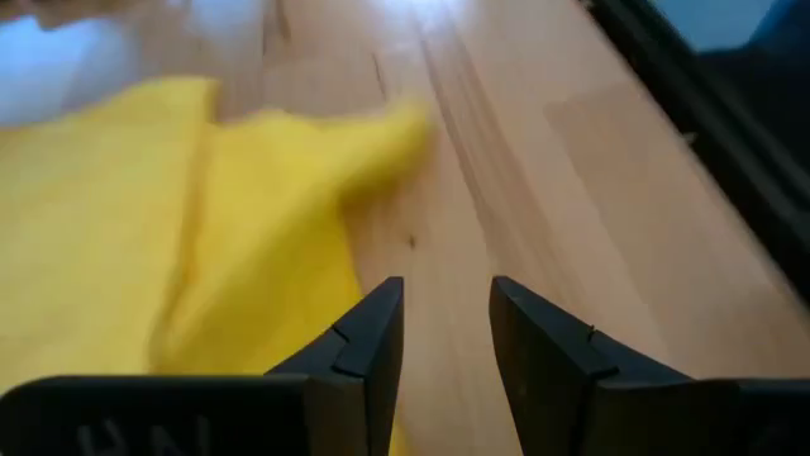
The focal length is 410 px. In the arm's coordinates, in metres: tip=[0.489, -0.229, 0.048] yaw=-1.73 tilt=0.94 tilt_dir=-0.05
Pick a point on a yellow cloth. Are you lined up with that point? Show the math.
Yellow cloth: pixel (179, 272)
Where the gripper would land if it went straight down: (457, 355)
Offset right in the image: about -0.114 m
Offset up in the image: about 0.035 m
Image right, in the arm's axes = (cos(yaw), sin(yaw)) = (cos(-1.73), sin(-1.73)) = (-0.159, -0.987)
Image up, in the arm's axes = (-sin(yaw), cos(yaw)) = (0.987, -0.159)
Move = offset right * image right + offset up * image up = -0.114 * (-0.159, -0.987) + 0.035 * (0.987, -0.159) = (0.053, 0.107) m
New position = tip + move = (0.489, -0.229) + (0.053, 0.107) = (0.542, -0.122) m
Length of the move = sqrt(0.053^2 + 0.107^2) = 0.119 m
Lined up (within 0.02 m)? 0.119 >= 0.02, so no
